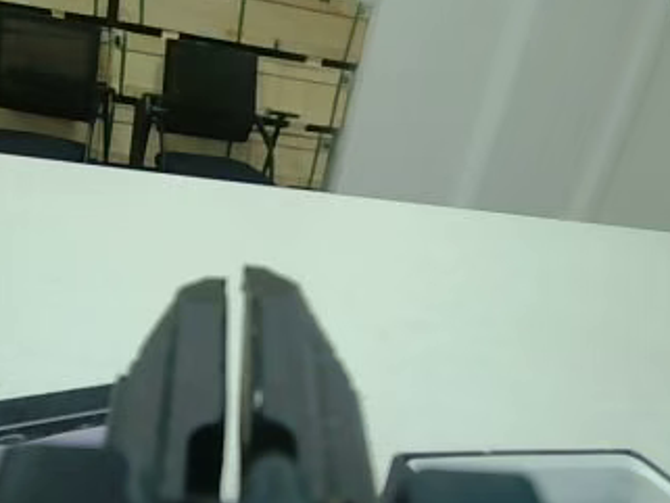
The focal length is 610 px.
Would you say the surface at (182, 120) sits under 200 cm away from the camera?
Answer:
no
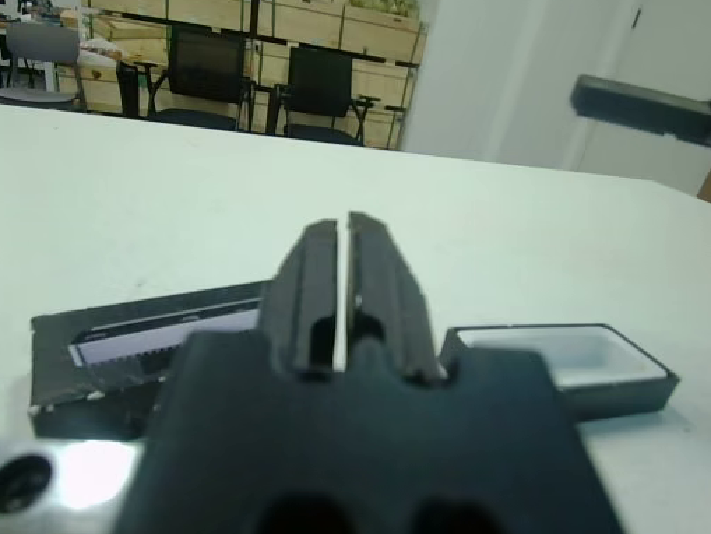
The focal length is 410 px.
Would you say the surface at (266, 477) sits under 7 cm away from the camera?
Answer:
yes
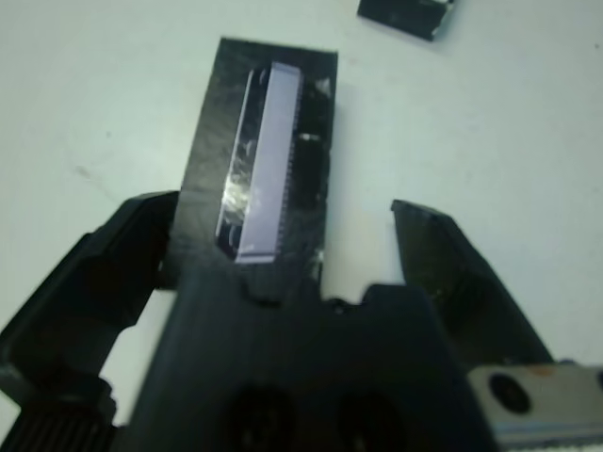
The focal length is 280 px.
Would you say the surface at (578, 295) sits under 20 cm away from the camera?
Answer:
yes
